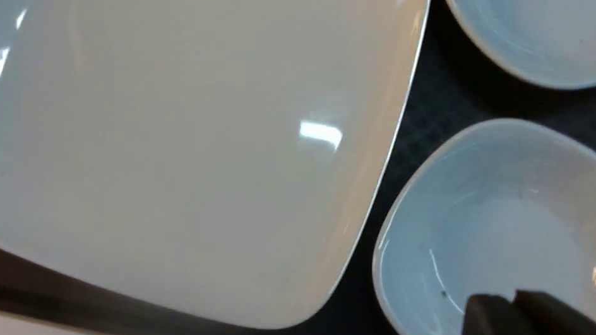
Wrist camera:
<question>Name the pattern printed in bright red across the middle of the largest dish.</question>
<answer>There's no red pattern; it's plain.</answer>
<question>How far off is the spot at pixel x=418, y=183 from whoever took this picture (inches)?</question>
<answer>11.3</answer>
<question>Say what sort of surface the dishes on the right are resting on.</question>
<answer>A dark, textured surface</answer>
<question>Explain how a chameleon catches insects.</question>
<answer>A chameleon shoots out its long, sticky tongue to grab insects.</answer>
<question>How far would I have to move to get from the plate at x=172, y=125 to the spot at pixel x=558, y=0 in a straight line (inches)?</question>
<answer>8.8</answer>
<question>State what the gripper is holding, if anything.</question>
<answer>Nothing that can be seen</answer>
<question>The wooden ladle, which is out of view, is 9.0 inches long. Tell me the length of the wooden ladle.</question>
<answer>9.0 inches</answer>
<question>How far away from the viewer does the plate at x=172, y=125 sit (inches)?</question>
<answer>12.7</answer>
